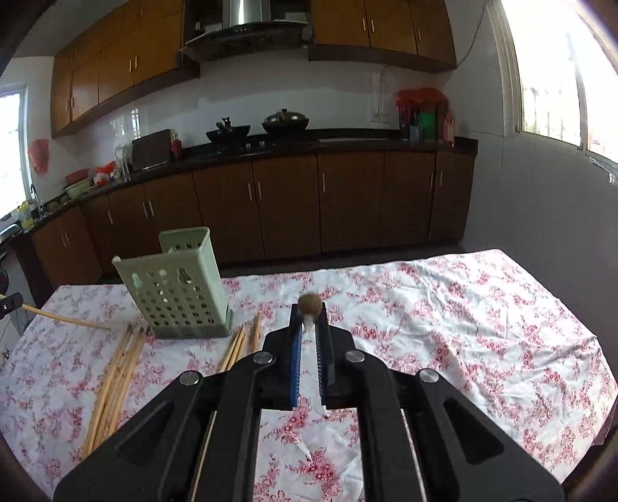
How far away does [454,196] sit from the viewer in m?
1.461

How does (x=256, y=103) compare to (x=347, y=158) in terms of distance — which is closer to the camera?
(x=347, y=158)

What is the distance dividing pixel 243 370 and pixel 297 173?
135.9 centimetres

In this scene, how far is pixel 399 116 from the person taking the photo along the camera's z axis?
1.633 m

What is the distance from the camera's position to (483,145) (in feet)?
3.963

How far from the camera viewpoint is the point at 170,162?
1539 mm

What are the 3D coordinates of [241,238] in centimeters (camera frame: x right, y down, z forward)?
(-43.4, -8.2, 149.7)

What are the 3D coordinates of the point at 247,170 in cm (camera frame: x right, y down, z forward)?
(-35.1, -46.5, 129.6)

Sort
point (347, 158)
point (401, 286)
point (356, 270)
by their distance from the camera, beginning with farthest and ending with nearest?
point (347, 158)
point (356, 270)
point (401, 286)

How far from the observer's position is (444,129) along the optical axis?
1.338 metres

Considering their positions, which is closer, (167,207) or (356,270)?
(356,270)

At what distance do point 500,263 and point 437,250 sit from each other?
1.339 m

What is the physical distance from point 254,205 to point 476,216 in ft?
5.168

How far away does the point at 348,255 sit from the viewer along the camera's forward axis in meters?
1.657

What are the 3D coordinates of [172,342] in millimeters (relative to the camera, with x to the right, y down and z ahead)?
(-198, 134, 289)

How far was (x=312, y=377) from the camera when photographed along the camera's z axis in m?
0.246

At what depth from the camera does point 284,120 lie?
133.7 centimetres

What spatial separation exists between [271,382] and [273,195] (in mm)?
1384

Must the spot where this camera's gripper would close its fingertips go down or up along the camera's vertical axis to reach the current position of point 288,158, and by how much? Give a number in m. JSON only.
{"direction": "up", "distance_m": 0.563}

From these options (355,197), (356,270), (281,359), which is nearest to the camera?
(281,359)

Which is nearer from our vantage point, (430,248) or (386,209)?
(386,209)

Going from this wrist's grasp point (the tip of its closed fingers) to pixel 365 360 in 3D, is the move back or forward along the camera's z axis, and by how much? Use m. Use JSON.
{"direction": "back", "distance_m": 0.061}

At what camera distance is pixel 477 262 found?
16.88 inches

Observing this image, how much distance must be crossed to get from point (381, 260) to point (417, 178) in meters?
0.604

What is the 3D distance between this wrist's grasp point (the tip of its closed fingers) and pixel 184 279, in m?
0.194

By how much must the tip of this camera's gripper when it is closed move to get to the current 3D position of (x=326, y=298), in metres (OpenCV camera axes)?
(0.028, 0.038, 0.243)

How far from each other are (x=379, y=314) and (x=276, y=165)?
116.6cm
